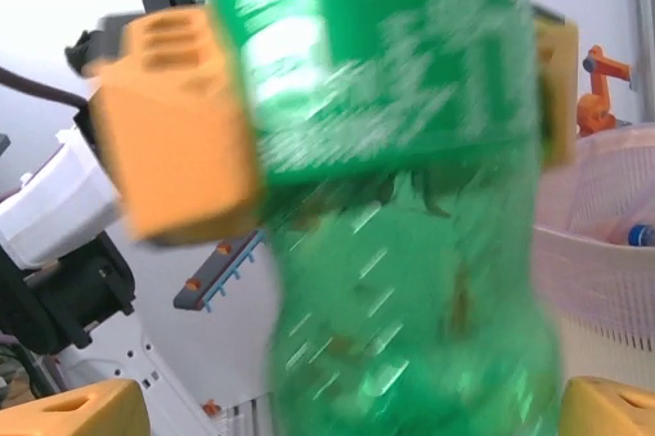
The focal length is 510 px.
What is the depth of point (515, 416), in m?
0.076
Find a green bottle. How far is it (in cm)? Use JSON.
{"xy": [378, 26], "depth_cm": 6.6}
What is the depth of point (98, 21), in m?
0.600
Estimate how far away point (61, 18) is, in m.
0.610
